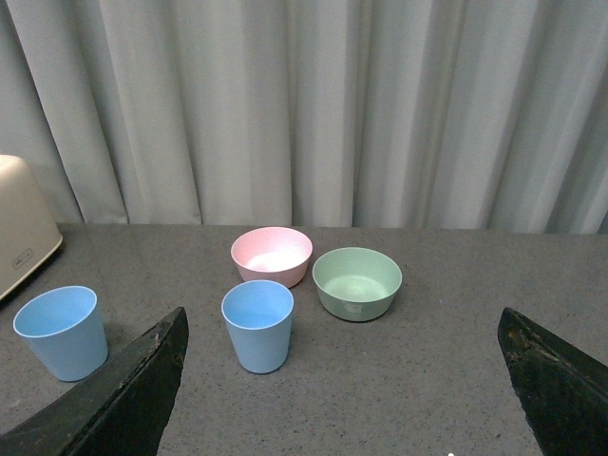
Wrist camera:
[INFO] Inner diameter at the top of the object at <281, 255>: 114 millimetres
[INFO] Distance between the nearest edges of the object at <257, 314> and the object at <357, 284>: 57 millimetres
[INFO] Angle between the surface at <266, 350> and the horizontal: 81 deg
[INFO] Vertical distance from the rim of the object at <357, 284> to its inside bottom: 44 millimetres
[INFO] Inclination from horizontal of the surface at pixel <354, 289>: 9 deg
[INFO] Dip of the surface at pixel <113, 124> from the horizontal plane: 89 deg
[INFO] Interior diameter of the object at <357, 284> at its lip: 113 millimetres
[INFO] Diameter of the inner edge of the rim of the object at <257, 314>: 72 millimetres
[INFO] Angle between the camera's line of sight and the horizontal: 29 deg
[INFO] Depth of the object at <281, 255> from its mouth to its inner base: 44 millimetres
